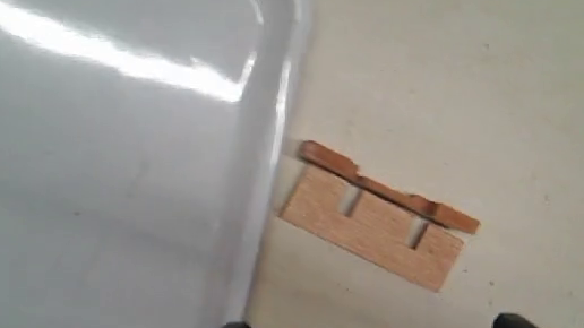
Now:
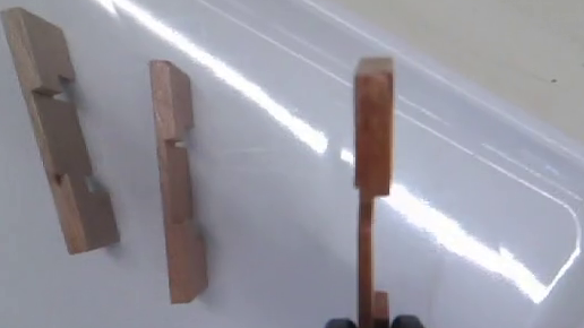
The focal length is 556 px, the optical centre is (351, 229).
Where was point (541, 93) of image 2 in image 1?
out of view
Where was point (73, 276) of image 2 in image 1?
out of view
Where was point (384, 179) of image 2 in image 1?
moved
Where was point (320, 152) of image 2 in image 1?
out of view
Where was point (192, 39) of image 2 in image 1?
out of view
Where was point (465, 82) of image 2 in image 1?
out of view
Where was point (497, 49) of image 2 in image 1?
out of view
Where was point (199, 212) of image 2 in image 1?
out of view
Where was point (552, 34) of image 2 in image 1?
out of view
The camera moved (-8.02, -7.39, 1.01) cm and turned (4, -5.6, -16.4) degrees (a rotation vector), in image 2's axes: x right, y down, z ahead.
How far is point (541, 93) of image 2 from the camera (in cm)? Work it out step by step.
Match in image 1: out of view, so can't triangulate
Estimated depth ≈ 20.7 cm
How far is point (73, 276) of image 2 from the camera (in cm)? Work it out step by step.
Match in image 1: out of view, so can't triangulate
Estimated depth ≈ 19.6 cm
